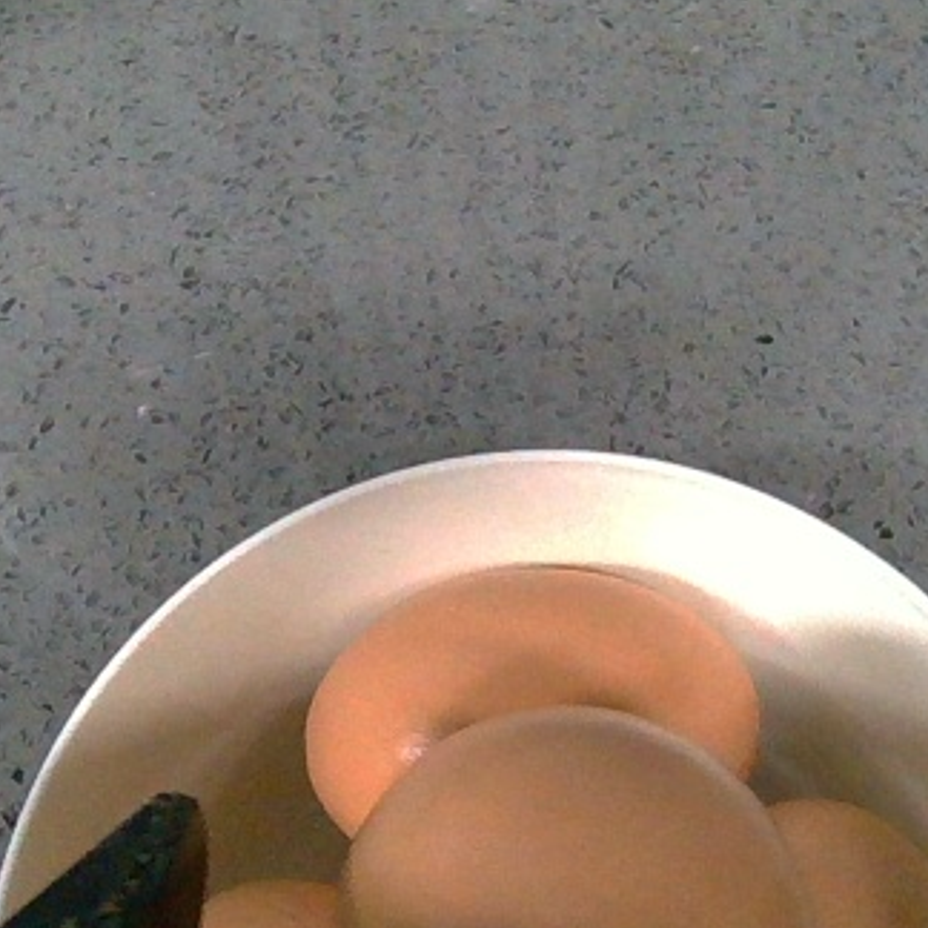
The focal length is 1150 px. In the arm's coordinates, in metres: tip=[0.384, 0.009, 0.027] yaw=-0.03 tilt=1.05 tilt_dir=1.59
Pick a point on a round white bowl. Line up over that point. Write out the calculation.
Round white bowl: pixel (892, 717)
Where the gripper would land: (567, 832)
Gap right in the picture: about 0.038 m
Gap up in the picture: about 0.022 m
Picture right, in the arm's axes = (cos(yaw), sin(yaw)) = (cos(-0.03), sin(-0.03)) = (1.000, -0.030)
Picture up, in the arm's axes = (-sin(yaw), cos(yaw)) = (0.030, 1.000)
Move = gap right * picture right + gap up * picture up = 0.038 * (1.000, -0.030) + 0.022 * (0.030, 1.000) = (0.039, 0.021) m
New position = tip + move = (0.384, 0.009) + (0.039, 0.021) = (0.423, 0.030) m
Length of the move = sqrt(0.039^2 + 0.021^2) = 0.044 m
Lined up to begin with (within 0.02 m)? 0.044 >= 0.02, so no
